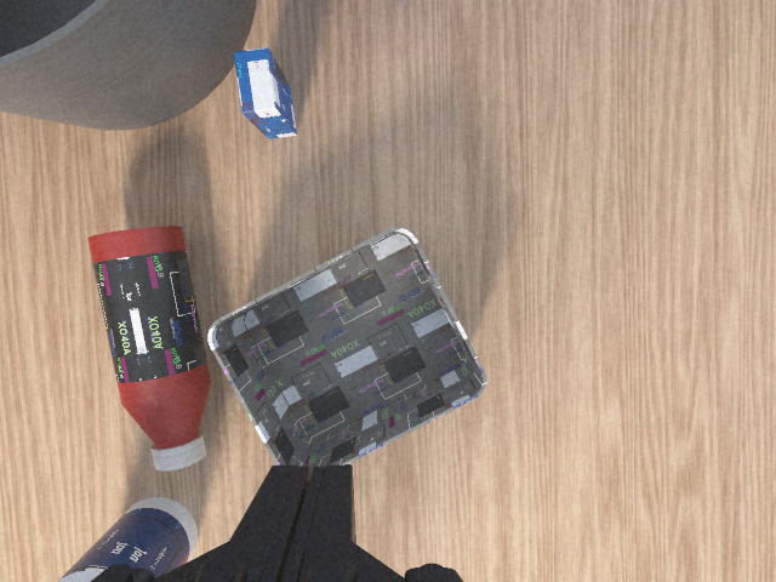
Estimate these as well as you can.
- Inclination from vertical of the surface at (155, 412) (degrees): 65
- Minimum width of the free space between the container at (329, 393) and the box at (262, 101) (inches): 3
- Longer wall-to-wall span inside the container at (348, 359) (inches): 5
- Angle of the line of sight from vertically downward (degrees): 5
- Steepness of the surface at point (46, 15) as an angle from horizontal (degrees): 0
